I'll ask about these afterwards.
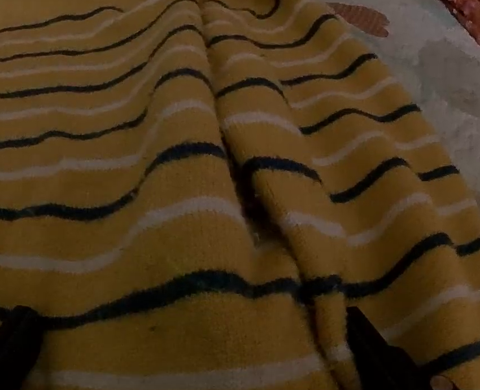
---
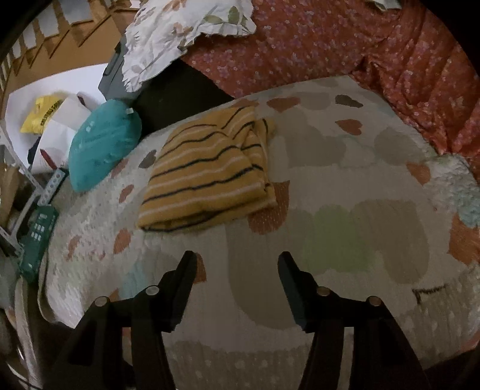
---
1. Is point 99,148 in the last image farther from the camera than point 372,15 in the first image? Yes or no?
yes
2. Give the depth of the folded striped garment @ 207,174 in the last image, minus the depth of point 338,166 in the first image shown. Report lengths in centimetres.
9.8 centimeters
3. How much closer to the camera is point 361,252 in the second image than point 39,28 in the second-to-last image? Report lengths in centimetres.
2.7 centimeters
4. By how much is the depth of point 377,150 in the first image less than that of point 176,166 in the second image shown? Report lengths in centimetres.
11.8 centimeters
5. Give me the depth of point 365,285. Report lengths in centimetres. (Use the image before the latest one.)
11.4 centimeters
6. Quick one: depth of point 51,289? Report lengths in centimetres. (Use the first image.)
9.4 centimeters
